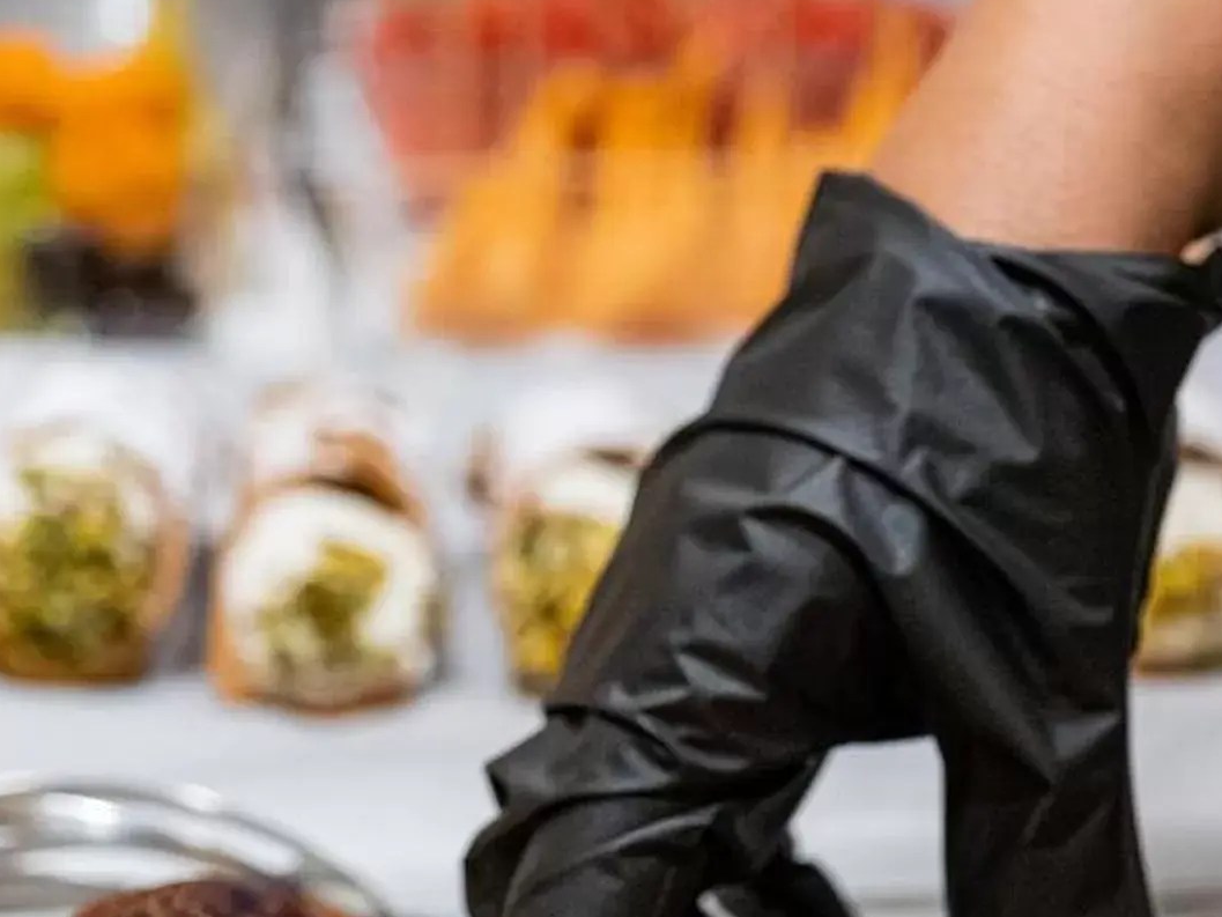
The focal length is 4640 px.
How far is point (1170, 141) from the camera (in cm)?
79.3
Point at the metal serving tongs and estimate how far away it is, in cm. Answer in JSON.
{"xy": [161, 840], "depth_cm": 85.1}
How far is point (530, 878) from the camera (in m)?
0.76
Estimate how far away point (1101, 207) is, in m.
0.79
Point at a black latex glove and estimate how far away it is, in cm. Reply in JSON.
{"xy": [841, 626], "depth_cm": 76.9}
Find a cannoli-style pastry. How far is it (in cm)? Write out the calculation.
Pixel: (327, 560)
Endpoints: (321, 709), (334, 386)
Apparent span = √((334 - 321)² + (709 - 386)²) = 323 px
Real span ≈ 6.8 cm
Distance from the camera = focal length × real span / apparent span = 4640 × 6.8 / 323 = 97.7 cm
